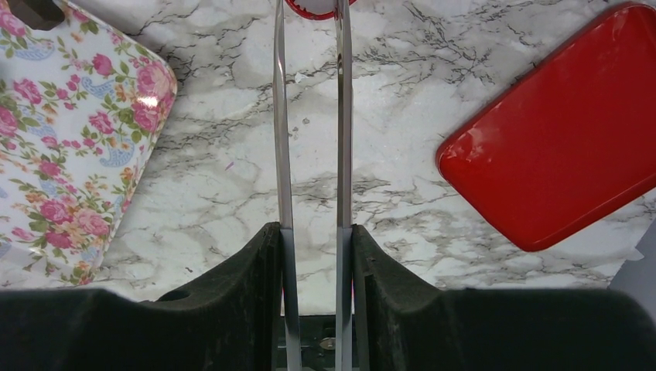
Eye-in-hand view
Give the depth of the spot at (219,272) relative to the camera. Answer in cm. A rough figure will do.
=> The camera is 9 cm from the spot at (219,272).
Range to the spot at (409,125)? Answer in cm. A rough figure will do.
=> 29 cm, roughly.
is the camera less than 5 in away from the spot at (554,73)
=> no
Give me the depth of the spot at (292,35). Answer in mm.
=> Maybe 247 mm.
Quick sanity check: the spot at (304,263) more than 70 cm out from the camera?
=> no
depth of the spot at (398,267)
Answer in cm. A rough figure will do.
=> I'd estimate 9 cm.
